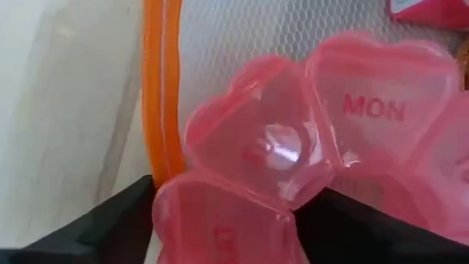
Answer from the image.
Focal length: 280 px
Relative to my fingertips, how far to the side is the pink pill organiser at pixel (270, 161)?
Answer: right: 1.2 cm
